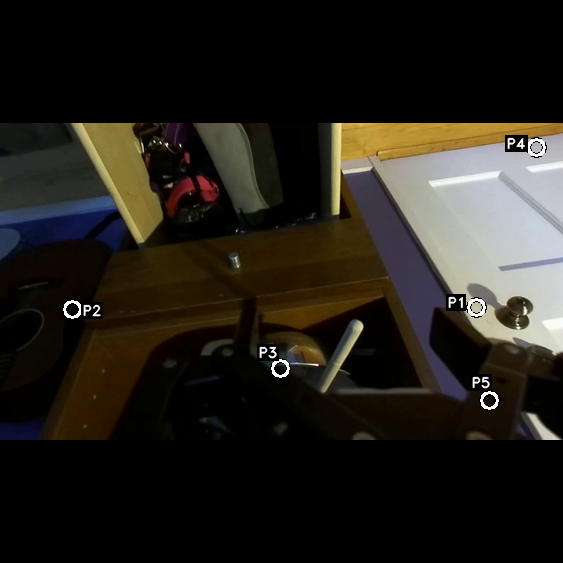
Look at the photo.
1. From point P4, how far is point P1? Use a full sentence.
The Euclidean distance from point P4 to point P1 measures 104 cm.
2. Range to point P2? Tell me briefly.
The depth of point P2 is 74 cm.
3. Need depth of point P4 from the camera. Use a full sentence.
As far as I can tell, point P4 is 139 cm from the camera.
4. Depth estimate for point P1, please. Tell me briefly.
Measured from the camera, point P1 is 83 cm away.
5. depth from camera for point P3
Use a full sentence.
From where the picture was taken, point P3 is about 10 cm away.
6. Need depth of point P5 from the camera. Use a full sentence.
Seen from the camera, point P5 lies at a depth of 8 cm.
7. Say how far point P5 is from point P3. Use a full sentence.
Taking depth into account, point P5 and point P3 are 6 cm apart.
